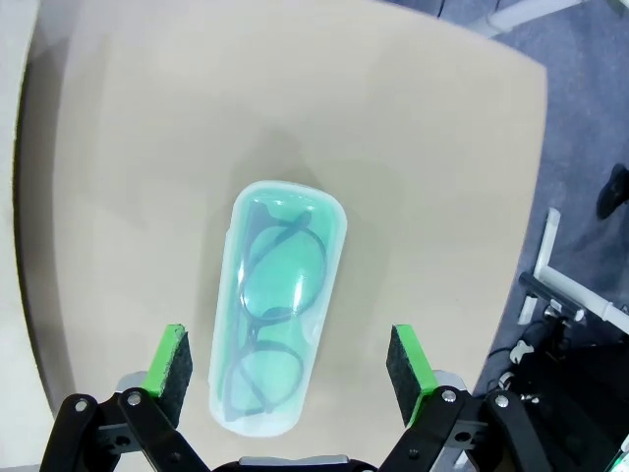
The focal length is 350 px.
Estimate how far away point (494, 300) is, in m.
0.24
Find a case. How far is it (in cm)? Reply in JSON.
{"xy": [278, 300], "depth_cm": 19.5}
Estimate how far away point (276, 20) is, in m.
0.18
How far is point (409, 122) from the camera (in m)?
0.20
